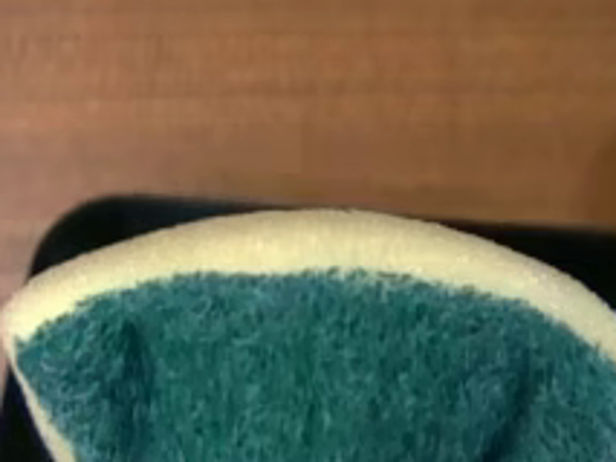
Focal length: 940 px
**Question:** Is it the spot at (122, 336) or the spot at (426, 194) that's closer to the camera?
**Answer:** The spot at (122, 336).

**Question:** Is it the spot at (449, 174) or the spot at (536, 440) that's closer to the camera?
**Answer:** The spot at (536, 440).

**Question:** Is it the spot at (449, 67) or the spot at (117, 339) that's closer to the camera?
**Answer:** The spot at (117, 339).

